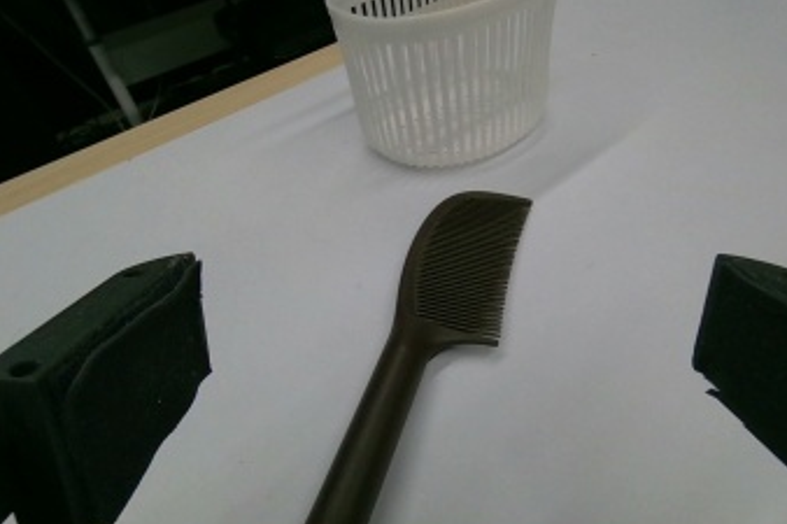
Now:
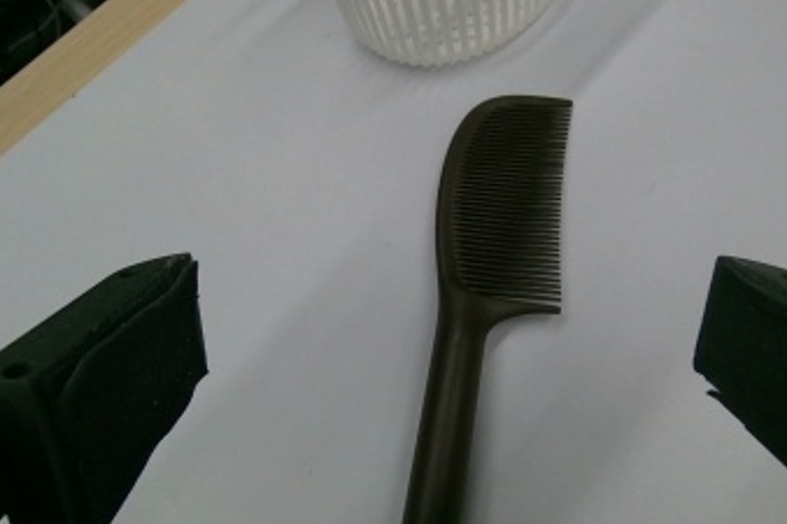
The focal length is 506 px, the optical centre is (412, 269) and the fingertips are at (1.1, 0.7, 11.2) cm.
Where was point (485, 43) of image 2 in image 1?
[469, 156]
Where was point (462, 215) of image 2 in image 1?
[426, 265]
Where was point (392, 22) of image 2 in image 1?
[398, 136]
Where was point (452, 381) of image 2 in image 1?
[390, 387]
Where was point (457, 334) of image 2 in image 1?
[403, 348]
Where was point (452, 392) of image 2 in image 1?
[389, 396]
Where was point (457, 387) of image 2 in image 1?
[394, 393]
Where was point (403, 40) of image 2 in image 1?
[404, 149]
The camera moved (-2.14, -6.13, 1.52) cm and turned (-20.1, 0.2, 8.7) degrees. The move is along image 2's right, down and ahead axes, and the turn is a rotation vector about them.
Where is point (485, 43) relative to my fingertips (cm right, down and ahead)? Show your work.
In image 1: (469, 156)
Lens distortion: small
Without the rotation = (469, 156) rotated by (20.1, -0.2, -8.7) degrees = (441, -64)
Shift in y = -64 - 43 = -107 px
Pixels from centre = -64 - 269 = -333 px
Depth = (focal length * move down - pixels from centre * move ahead) / shift = (506 * (-6.13) - (-333) * 1.52) / (-107) = (-3101.78 - (-506.16)) / (-107) = -2595.62 / (-107) = 24.3 cm
Right of the camera = (x - centre x) * depth / focal length = (485 - 412) * 24.3 / 506 = 3.5 cm
Down from the camera = (y - centre y) * depth / focal length = (43 - 269) * 24.3 / 506 = -10.9 cm
From the fingertips = (right, down, depth) - fingertips = (3.5, -10.9, 24.3) - (1.1, 0.7, 11.2) = (2.4, -11.6, 13.1) cm
Between the fingers? no
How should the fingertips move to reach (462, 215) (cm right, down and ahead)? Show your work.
In image 1: (426, 265)
Lens distortion: small
Without the rotation = (426, 265) rotated by (20.1, -0.2, -8.7) degrees = (410, 78)
Shift in y = 78 - 215 = -137 px
Pixels from centre = 78 - 269 = -191 px
Depth = (focal length * move down - pixels from centre * move ahead) / shift = (506 * (-6.13) - (-191) * 1.52) / (-137) = (-3101.78 - (-290.32)) / (-137) = -2811.46 / (-137) = 20.5 cm
Right of the camera = (x - centre x) * depth / focal length = (462 - 412) * 20.5 / 506 = 2.0 cm
Down from the camera = (y - centre y) * depth / focal length = (215 - 269) * 20.5 / 506 = -2.2 cm
From the fingertips = (right, down, depth) - fingertips = (2.0, -2.2, 20.5) - (1.1, 0.7, 11.2) = (0.9, -2.9, 9.3) cm
Between the fingers? no
